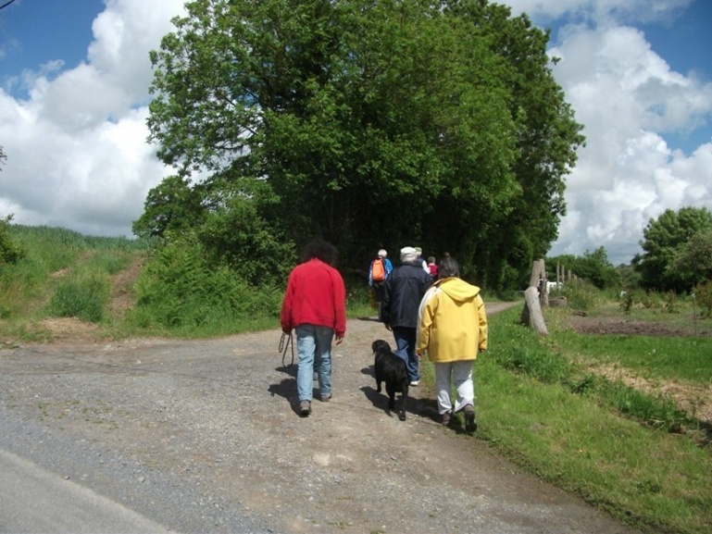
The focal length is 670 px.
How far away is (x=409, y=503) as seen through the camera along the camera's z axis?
5223 millimetres

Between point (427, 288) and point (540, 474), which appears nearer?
point (540, 474)

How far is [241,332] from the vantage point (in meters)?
14.5

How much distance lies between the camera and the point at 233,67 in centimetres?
1967

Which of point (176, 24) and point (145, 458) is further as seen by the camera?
point (176, 24)

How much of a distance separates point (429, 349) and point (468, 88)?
16.1m

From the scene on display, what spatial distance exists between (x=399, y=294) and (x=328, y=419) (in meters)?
1.99

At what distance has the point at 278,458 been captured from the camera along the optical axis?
234 inches

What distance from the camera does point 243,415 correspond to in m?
7.17

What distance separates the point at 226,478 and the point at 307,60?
1762cm

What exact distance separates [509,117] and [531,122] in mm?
9756

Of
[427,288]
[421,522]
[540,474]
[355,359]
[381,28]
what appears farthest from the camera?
[381,28]

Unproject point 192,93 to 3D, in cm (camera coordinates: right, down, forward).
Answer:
(-507, -535, 2061)

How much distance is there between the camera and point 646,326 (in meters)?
15.8

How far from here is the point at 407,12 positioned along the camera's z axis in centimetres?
2114

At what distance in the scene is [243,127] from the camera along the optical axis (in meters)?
20.7

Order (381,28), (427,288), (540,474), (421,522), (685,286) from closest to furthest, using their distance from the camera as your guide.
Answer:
1. (421,522)
2. (540,474)
3. (427,288)
4. (381,28)
5. (685,286)

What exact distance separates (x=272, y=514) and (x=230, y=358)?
6056 mm

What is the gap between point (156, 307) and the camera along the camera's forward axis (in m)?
14.8

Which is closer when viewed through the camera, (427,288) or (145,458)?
(145,458)

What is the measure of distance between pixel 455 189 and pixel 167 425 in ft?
57.8

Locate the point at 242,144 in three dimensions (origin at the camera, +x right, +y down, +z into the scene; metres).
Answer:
(-3.59, -3.85, 21.00)

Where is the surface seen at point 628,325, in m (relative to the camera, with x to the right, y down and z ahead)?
(6.61, 1.42, 16.19)
